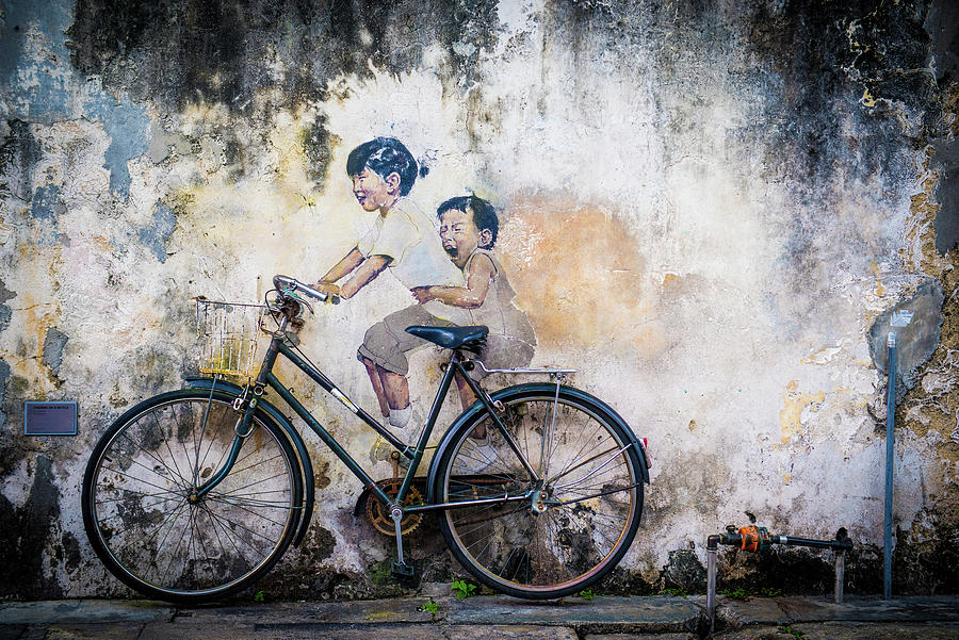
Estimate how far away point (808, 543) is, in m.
3.47
